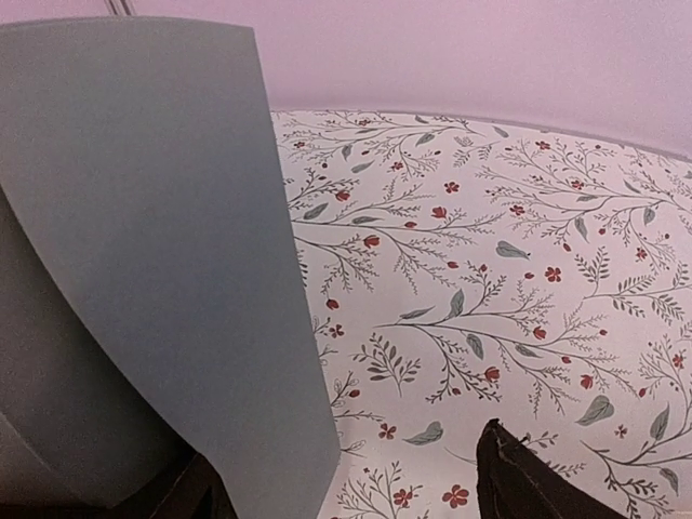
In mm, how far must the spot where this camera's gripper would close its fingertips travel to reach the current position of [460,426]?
173

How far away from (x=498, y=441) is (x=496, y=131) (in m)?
0.430

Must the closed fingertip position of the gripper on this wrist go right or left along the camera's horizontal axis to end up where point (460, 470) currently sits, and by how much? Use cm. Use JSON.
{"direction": "right", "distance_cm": 7.5}

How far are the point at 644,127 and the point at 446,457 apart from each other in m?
0.483

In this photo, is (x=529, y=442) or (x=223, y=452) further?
(x=529, y=442)

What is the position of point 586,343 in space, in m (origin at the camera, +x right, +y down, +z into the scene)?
(0.191, 0.069, 0.247)

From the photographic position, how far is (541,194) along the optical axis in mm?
349

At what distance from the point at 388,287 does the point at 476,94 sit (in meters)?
0.308

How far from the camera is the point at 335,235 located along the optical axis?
14.24 inches

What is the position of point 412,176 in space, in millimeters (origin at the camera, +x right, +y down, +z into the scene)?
(72, -88, 396)

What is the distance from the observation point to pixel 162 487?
0.061 metres

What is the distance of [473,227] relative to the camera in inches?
13.30

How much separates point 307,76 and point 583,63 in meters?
0.385

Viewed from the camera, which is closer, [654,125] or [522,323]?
[522,323]

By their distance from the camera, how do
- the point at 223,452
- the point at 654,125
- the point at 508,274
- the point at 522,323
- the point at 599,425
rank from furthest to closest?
the point at 654,125 → the point at 508,274 → the point at 522,323 → the point at 599,425 → the point at 223,452

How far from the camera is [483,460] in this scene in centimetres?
8.7

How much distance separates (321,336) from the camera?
297 millimetres

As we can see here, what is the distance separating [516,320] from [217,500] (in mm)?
257

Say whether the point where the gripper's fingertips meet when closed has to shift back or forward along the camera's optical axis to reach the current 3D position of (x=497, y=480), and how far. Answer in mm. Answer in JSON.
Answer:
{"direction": "back", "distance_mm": 17}

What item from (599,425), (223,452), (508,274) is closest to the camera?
(223,452)

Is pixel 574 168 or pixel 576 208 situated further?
pixel 574 168

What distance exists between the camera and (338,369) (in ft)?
0.909

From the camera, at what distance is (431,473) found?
0.709ft

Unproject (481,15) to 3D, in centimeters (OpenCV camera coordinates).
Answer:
(16.0, -28.7, 35.5)

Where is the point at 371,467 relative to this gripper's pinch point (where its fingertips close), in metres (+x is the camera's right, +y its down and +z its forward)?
(0.015, 0.093, 0.133)

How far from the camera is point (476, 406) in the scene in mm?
239

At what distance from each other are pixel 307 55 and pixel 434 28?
0.186 m
